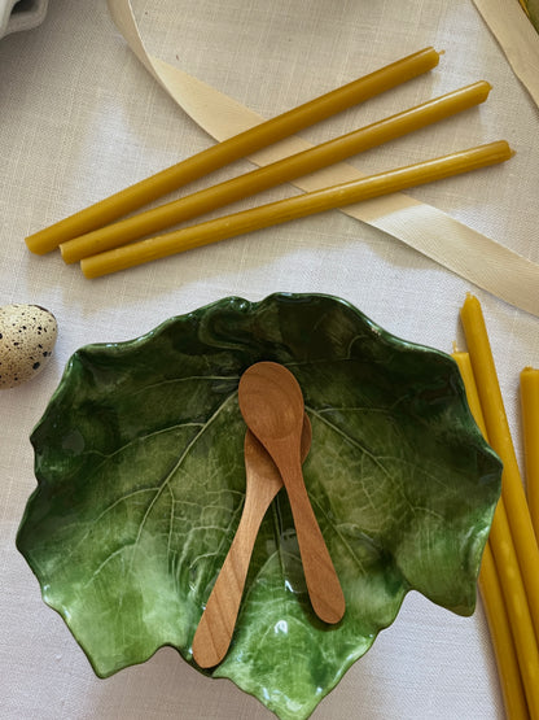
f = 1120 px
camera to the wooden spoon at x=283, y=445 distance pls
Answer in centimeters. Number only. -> 38.1
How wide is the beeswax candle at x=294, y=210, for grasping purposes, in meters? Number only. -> 0.007
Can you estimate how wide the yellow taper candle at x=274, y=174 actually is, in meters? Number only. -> 0.006
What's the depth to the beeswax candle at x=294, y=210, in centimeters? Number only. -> 40.2
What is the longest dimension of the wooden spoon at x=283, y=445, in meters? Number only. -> 0.092
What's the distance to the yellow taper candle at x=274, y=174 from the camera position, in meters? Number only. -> 0.402
